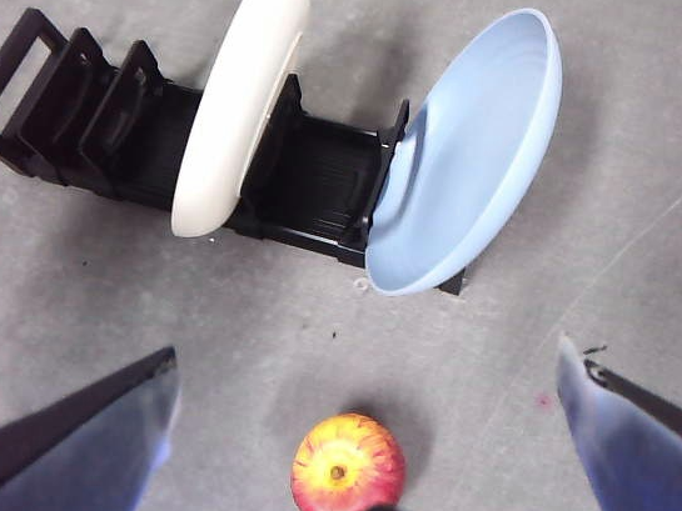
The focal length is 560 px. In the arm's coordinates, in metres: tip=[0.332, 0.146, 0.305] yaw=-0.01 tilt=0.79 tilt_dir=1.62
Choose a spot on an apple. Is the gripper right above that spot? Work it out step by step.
Apple: at (348, 472)
Going straight down, the gripper lands at: (391, 458)
Error right in the image ≈ -0.025 m
Error up in the image ≈ -0.012 m
Image right, in the arm's axes = (cos(yaw), sin(yaw)) = (cos(-0.01), sin(-0.01)) = (1.000, -0.010)
Image up, in the arm's axes = (-sin(yaw), cos(yaw)) = (0.010, 1.000)
Move = error right × image right + error up × image up = -0.025 × (1.000, -0.010) + (-0.012) × (0.010, 1.000) = (-0.025, -0.012) m
Target = tip + move = (0.332, 0.146) + (-0.025, -0.012) = (0.307, 0.134) m
Length of the move = √((-0.025)² + (-0.012)²) = 0.028 m
Lined up (within 0.02 m)? 0.028 ≥ 0.02, so no
